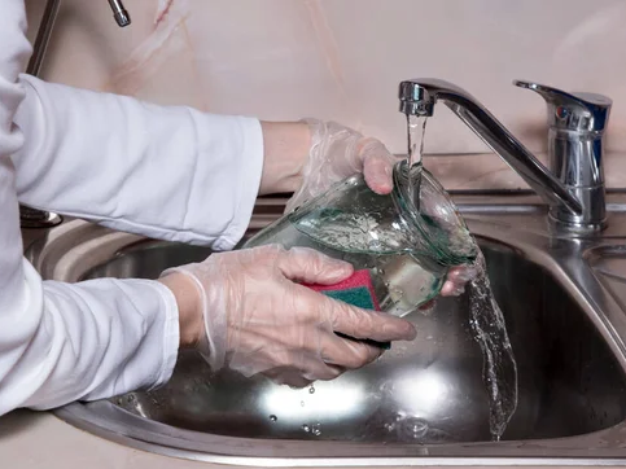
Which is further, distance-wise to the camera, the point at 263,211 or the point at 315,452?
the point at 263,211

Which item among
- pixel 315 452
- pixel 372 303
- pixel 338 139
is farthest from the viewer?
pixel 338 139

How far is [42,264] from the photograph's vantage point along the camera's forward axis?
101cm

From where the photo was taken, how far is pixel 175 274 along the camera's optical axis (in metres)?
0.82

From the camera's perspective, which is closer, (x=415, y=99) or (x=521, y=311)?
(x=415, y=99)

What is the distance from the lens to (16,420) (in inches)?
27.7

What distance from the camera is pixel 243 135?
996 mm

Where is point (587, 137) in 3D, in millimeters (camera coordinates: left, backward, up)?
(-282, -1025, 99)

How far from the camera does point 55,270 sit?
101 cm

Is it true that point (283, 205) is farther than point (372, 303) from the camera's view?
Yes

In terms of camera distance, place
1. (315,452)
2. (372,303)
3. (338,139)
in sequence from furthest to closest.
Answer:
(338,139)
(372,303)
(315,452)

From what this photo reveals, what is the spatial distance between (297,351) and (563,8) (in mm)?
552

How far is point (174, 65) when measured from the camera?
3.86 feet

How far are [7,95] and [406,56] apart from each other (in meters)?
0.65

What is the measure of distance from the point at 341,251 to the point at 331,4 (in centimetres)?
42

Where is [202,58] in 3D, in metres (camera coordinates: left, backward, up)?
(0.13, -1.17, 0.20)

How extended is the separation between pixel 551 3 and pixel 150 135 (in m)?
0.49

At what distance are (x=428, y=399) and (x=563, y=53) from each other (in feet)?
1.40

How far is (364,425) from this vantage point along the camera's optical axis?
1.03m

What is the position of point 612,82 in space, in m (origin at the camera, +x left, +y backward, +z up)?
(-0.35, -1.16, 0.18)

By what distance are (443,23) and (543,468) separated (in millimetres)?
649

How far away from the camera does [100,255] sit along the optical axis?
1.06m

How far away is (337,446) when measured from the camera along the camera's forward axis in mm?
659
